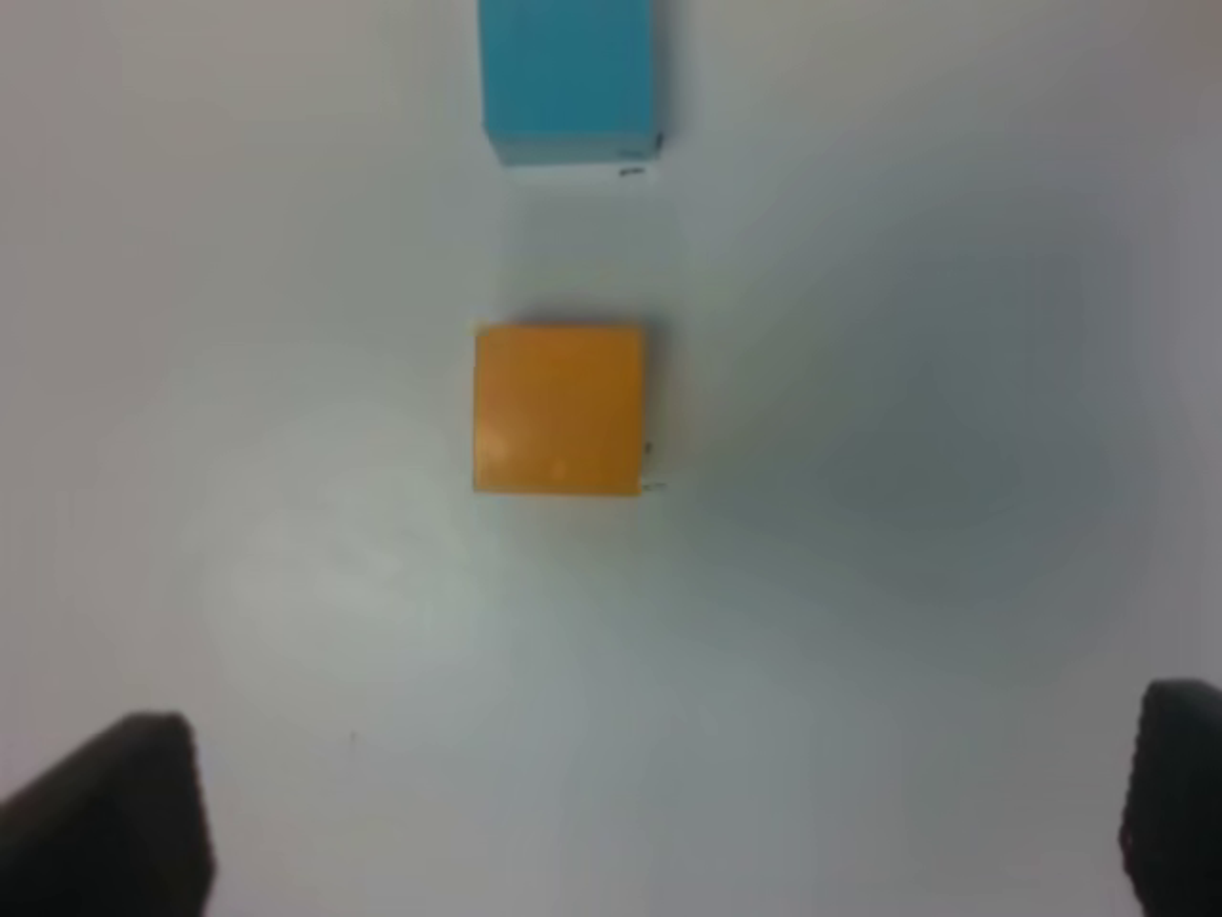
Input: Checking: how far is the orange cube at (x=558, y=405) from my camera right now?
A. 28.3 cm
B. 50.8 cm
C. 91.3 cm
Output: A
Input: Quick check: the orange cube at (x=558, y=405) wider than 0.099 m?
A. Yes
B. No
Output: B
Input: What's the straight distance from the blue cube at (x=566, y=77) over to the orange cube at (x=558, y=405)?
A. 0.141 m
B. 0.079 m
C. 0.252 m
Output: B
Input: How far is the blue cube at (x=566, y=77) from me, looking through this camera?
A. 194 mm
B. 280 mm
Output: B
